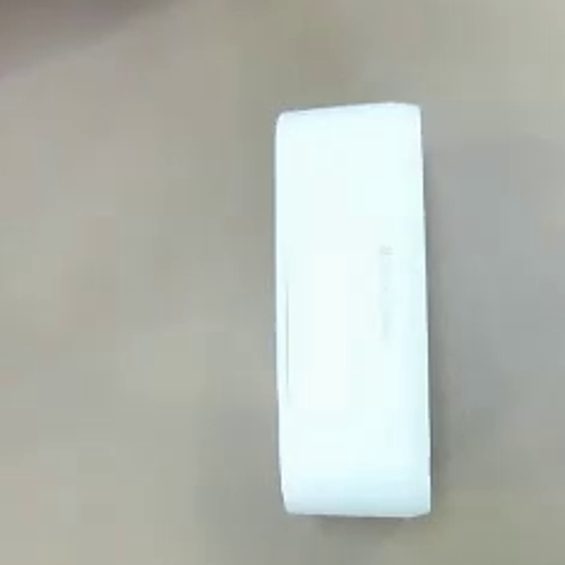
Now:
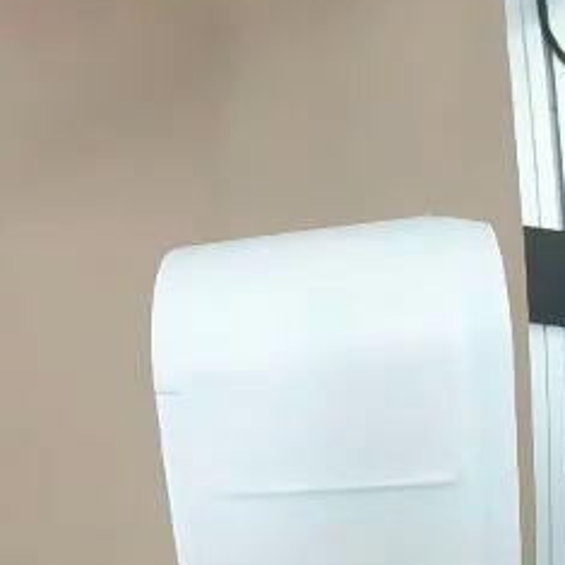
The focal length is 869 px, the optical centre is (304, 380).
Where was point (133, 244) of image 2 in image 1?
hidden
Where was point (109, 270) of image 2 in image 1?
hidden
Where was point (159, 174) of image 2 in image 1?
hidden
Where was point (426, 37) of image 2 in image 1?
out of view
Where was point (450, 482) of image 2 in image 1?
out of view
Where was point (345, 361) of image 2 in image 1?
out of view
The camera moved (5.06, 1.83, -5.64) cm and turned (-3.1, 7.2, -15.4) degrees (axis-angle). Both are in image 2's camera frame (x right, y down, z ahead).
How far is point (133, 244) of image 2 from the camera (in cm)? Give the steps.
In image 1: hidden, so can't triangulate
Estimated depth ≈ 39.5 cm
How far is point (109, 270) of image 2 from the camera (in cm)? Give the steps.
In image 1: hidden, so can't triangulate
Estimated depth ≈ 39.5 cm
